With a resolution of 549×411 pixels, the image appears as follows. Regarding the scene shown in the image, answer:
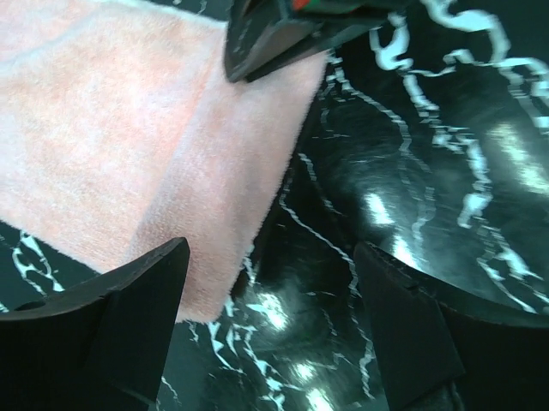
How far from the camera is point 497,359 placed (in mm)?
57

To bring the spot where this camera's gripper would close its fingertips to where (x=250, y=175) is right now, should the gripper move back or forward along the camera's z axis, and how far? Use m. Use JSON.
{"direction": "forward", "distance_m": 0.049}

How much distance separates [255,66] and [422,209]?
0.124 metres

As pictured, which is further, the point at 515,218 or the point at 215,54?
the point at 215,54

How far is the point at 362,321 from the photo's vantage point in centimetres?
20.0

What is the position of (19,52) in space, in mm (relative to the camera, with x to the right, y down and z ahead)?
(-180, -110, 232)

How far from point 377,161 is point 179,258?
0.419ft

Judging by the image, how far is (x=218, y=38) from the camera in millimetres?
209

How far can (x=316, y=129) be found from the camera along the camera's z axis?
208 mm

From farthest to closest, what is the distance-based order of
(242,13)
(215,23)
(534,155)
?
(215,23) → (534,155) → (242,13)

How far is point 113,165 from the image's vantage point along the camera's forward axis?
212 millimetres

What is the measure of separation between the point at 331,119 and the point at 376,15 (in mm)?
69

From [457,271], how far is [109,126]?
0.762 feet

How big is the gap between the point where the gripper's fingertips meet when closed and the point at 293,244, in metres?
0.062

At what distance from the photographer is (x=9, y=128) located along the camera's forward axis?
0.741 feet

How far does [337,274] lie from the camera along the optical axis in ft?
0.669

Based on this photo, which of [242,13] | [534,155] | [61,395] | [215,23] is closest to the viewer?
[61,395]

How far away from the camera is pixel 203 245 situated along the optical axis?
18.8cm

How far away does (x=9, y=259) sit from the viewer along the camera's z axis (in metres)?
0.253

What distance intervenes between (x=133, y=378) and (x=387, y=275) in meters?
0.085

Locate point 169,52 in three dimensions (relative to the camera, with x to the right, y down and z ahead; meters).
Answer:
(-0.068, -0.101, 0.214)

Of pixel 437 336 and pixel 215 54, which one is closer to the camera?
pixel 437 336

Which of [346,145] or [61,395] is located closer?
[61,395]

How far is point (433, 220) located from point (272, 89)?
0.123 m

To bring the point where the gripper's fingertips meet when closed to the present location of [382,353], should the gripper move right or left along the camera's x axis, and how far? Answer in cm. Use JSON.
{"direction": "right", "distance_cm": 4.0}

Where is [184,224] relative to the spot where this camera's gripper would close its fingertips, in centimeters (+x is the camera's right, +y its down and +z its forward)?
(-4.9, -1.0, 3.9)

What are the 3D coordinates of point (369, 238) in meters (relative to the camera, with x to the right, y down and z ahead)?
(0.056, 0.018, 0.201)
